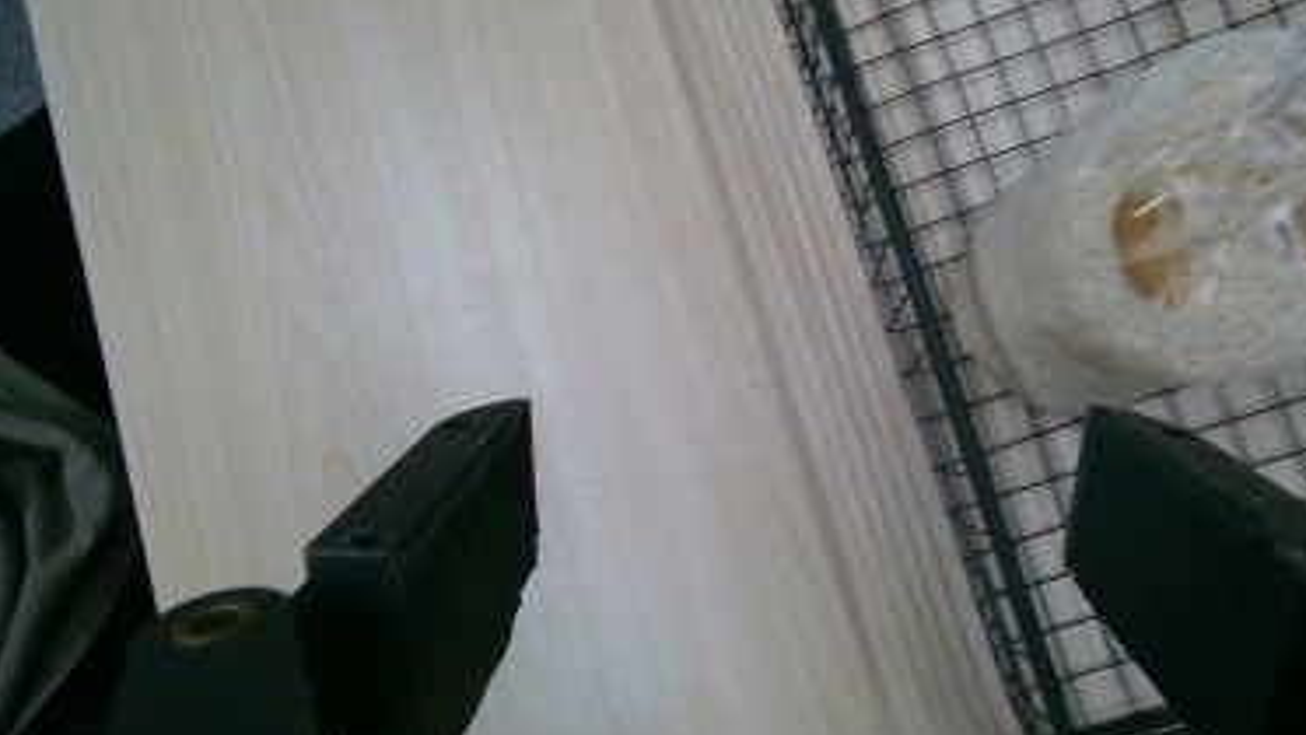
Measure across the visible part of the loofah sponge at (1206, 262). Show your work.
True size: about 5.9 cm
Endpoints: (1111, 91), (1270, 375)
Size in pixels = sqrt((1270 - 1111)^2 + (375 - 91)^2) = 325 px
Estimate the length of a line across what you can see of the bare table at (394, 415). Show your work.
True size: about 23.8 cm
Endpoints: (133, 473), (872, 311)
Size in pixels = sqrt((872 - 133)^2 + (473 - 311)^2) = 757 px
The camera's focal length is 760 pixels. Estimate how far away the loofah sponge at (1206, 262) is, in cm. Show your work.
Depth = focal length * true size / size in pixels = 760 * 5.9 / 325 = 13.8 cm
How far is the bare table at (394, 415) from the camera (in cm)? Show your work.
Depth = focal length * true size / size in pixels = 760 * 23.8 / 757 = 23.9 cm
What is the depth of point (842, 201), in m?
0.224
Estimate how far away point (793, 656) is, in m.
0.214
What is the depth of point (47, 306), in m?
0.333
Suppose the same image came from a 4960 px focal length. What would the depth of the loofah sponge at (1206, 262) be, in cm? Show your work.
Depth = focal length * true size / size in pixels = 4960 * 5.9 / 325 = 90.0 cm
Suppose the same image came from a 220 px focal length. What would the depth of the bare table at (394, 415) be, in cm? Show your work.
Depth = focal length * true size / size in pixels = 220 * 23.8 / 757 = 6.9 cm
